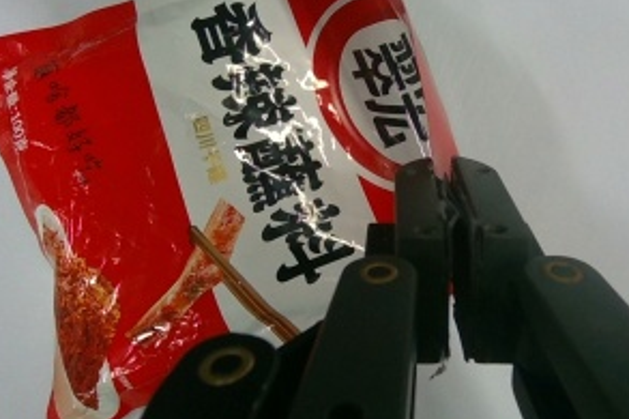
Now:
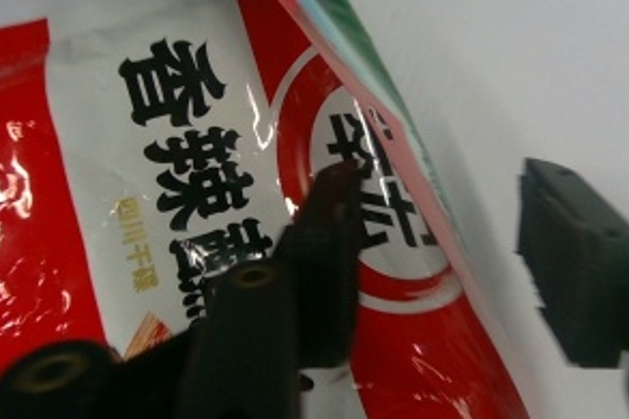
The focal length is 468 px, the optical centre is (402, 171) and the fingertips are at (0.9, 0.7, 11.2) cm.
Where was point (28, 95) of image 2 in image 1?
[125, 50]
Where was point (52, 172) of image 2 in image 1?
[144, 102]
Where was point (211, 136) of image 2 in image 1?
[262, 70]
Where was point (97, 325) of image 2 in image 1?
[182, 208]
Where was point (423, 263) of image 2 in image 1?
[434, 153]
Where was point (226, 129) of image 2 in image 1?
[273, 65]
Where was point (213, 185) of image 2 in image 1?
[265, 105]
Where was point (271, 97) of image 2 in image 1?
[307, 39]
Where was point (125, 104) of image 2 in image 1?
[197, 49]
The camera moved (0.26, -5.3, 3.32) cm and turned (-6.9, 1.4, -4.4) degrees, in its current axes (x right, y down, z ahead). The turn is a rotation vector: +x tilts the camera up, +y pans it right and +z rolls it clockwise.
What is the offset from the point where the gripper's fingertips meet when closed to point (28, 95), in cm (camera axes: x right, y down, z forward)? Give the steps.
Match in image 1: (125, 50)
Lens distortion: small
Corrected for the turn = (125, 50) rotated by (6.9, -1.4, 4.4) degrees = (110, -38)
Parallax in y = -38 - 95 = -133 px
Pixels from centre = -38 - 171 = -209 px
Depth = (focal length · move down - pixels from centre · move ahead) / parallax = (468 · (-5.3) - (-209) · 3.32) / (-133) = (-2480.4 - (-693.88)) / (-133) = -1786.52 / (-133) = 13.4 cm
Right of the camera = (x - centre x) · depth / focal length = (28 - 402) · 13.4 / 468 = -10.7 cm
Down from the camera = (y - centre y) · depth / focal length = (95 - 171) · 13.4 / 468 = -2.2 cm
From the fingertips = (right, down, depth) - fingertips = (-10.7, -2.2, 13.4) - (0.9, 0.7, 11.2) = (-11.6, -2.9, 2.2) cm
Would closing now pinch that exact spot? no
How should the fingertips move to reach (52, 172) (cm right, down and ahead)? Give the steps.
Match in image 1: (144, 102)
Lens distortion: small
Corrected for the turn = (144, 102) rotated by (6.9, -1.4, 4.4) degrees = (130, 21)
Parallax in y = 21 - 172 = -151 px
Pixels from centre = 21 - 171 = -150 px
Depth = (focal length · move down - pixels from centre · move ahead) / parallax = (468 · (-5.3) - (-150) · 3.32) / (-151) = (-2480.4 - (-498)) / (-151) = -1982.4 / (-151) = 13.1 cm
Right of the camera = (x - centre x) · depth / focal length = (52 - 402) · 13.1 / 468 = -9.8 cm
Down from the camera = (y - centre y) · depth / focal length = (172 - 171) · 13.1 / 468 = 0.0 cm
From the fingertips = (right, down, depth) - fingertips = (-9.8, 0.0, 13.1) - (0.9, 0.7, 11.2) = (-10.7, -0.7, 1.9) cm
Would closing now pinch that exact spot? no
